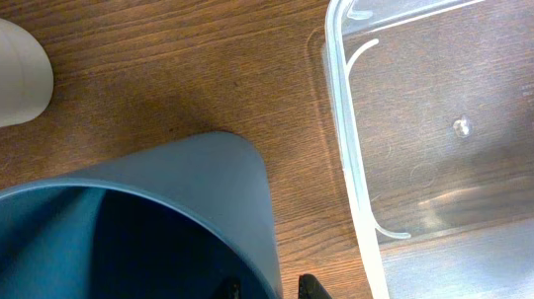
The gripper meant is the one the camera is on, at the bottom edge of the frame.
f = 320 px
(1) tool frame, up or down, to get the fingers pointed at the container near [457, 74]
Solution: up
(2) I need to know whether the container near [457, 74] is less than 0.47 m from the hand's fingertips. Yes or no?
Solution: yes
